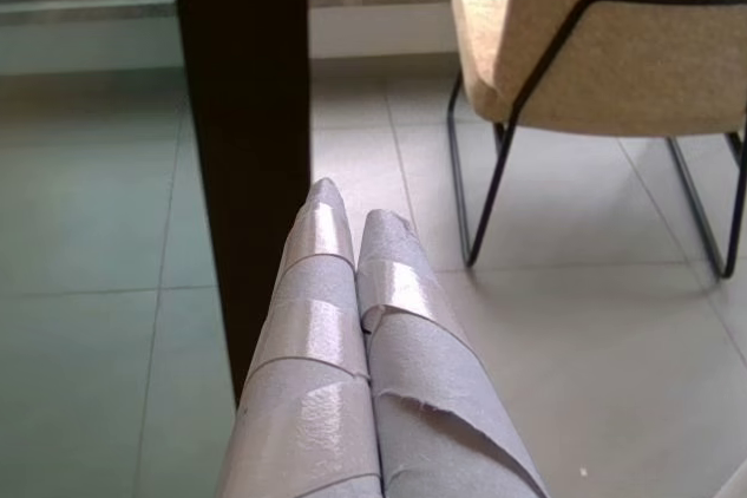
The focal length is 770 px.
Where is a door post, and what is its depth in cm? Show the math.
Position in the image: (240, 105)
Edges: (196, 136), (309, 130)
Size in pixels = √((309 − 196)² + (136 − 130)²) = 113 px
Physical size ≈ 8.4 cm
Depth = focal length × physical size ÷ size in pixels = 770 × 8.4 ÷ 113 = 57.2 cm
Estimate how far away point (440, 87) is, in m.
2.231
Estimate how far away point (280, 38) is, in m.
0.527
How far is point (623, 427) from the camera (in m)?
1.415
